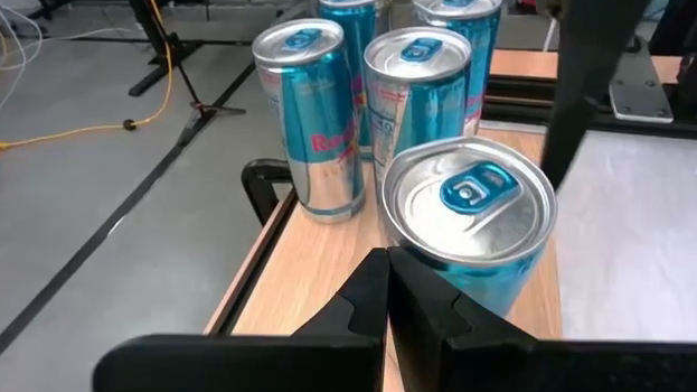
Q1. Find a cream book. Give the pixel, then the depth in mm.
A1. There isn't a cream book in this view.

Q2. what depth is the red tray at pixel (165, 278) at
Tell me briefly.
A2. The camera can't see the red tray from here.

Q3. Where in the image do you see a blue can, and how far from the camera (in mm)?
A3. (469, 222), 106 millimeters

